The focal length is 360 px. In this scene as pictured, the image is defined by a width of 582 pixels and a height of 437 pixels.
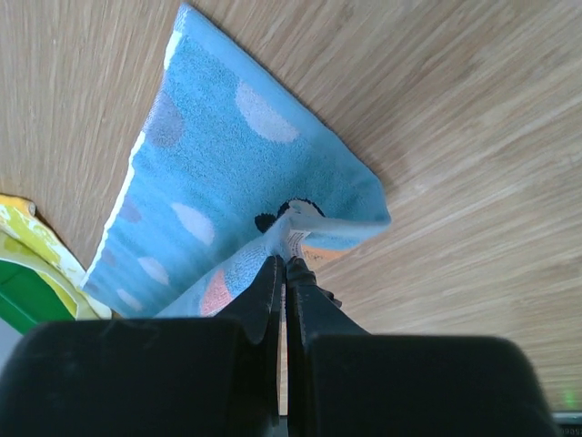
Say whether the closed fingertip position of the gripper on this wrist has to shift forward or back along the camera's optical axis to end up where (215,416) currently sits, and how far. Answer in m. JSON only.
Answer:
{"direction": "back", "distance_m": 0.117}

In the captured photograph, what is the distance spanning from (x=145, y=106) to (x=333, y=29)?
146mm

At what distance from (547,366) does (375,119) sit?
190 mm

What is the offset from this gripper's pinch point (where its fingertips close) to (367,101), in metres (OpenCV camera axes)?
(0.039, -0.073, 0.020)

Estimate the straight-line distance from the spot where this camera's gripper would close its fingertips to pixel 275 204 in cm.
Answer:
9.2

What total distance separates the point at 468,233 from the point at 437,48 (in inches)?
3.76

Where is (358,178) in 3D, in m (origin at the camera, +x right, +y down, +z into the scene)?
(0.036, -0.021, 0.195)

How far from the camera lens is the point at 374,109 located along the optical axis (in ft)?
0.56

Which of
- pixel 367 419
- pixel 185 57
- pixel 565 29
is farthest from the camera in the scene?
pixel 185 57

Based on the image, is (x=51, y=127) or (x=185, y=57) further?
(x=51, y=127)

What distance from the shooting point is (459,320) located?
23.0 centimetres

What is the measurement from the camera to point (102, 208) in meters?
0.36

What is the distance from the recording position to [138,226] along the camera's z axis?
34.2 cm

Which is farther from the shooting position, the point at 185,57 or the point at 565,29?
the point at 185,57

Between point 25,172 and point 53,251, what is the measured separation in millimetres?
156

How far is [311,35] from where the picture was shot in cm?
16.2

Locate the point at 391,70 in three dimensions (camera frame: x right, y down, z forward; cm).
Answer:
(4.4, -6.5, 15.6)

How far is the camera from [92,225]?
401mm

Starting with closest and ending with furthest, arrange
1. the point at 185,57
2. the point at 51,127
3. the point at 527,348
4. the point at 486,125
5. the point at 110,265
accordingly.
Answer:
the point at 486,125, the point at 185,57, the point at 527,348, the point at 51,127, the point at 110,265

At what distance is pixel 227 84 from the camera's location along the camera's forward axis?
19.6 centimetres

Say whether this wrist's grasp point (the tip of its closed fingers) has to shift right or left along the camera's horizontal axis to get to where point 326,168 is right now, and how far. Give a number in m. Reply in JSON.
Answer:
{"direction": "right", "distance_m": 0.022}

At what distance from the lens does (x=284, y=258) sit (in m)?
0.14

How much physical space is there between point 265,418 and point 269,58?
0.530 ft

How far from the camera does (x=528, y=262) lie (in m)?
0.18

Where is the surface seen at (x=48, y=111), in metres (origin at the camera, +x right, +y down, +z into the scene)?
(-0.207, -0.090, 0.299)

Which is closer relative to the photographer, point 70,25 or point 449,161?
point 449,161

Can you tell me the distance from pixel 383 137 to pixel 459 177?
0.135 ft
